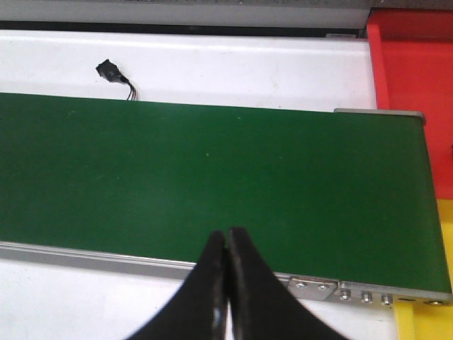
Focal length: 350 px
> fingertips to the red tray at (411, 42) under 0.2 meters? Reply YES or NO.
NO
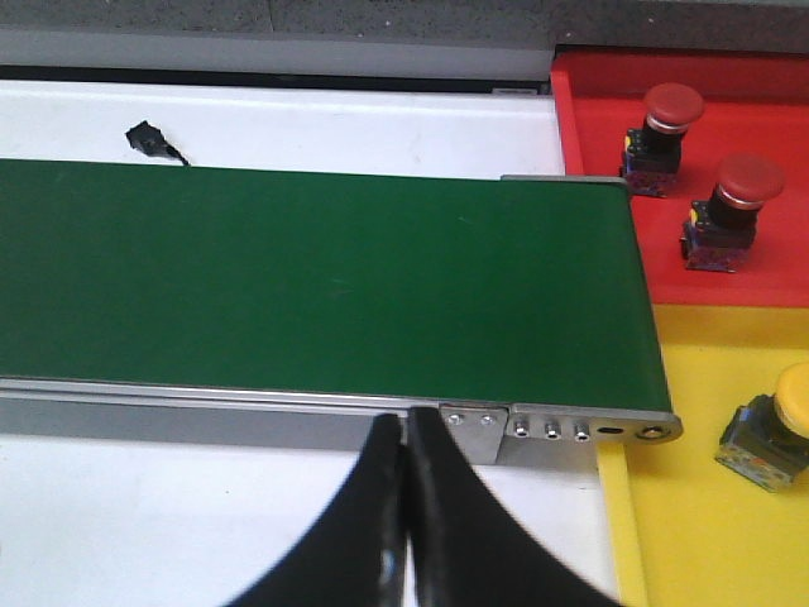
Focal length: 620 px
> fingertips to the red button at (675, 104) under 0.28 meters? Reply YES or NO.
NO
